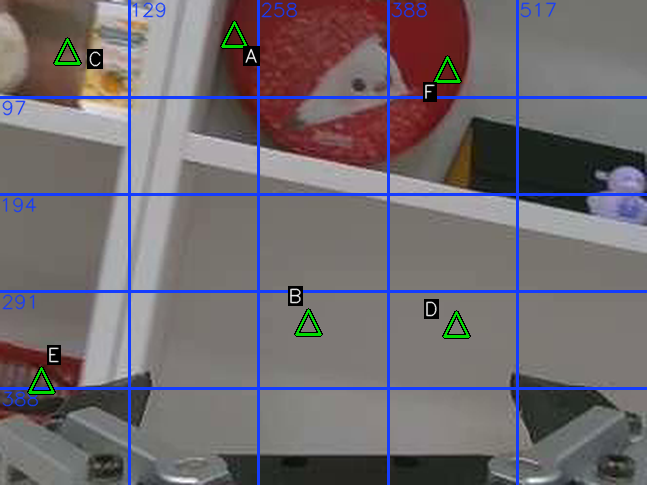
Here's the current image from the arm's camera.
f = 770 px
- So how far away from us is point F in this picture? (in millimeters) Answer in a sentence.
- Its depth is about 672 millimeters.
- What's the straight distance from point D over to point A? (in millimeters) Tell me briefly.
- Close to 359 millimeters.
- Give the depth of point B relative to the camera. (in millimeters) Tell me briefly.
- About 762 millimeters from the camera.
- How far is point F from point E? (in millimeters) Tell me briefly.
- Roughly 479 millimeters in a straight line.
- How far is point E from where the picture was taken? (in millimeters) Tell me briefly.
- Looks like 731 millimeters.
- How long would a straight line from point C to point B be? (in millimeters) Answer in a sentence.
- That's roughly 340 millimeters.
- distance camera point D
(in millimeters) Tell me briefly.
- 778 millimeters or so.
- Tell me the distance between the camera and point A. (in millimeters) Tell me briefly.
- Somewhere near 647 millimeters.
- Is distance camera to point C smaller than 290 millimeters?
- no
